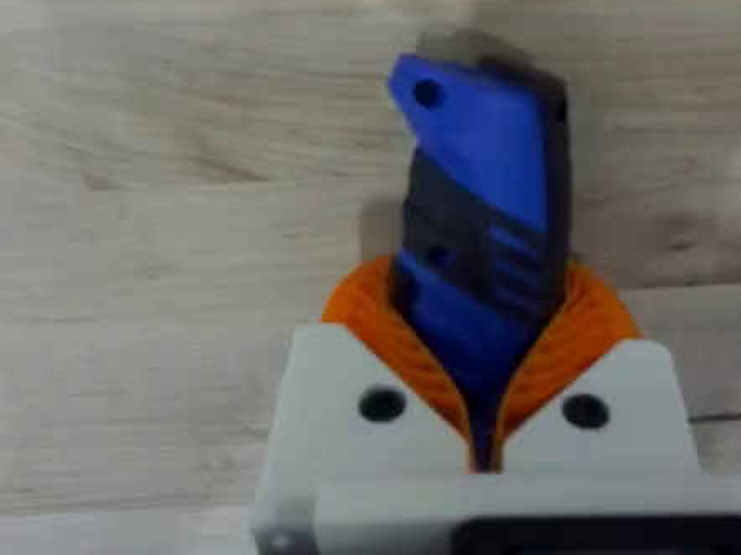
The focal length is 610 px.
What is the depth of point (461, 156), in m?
0.174
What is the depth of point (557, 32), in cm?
17.9
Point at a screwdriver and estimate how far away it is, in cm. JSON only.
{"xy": [481, 151], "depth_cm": 17.3}
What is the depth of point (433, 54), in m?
0.181
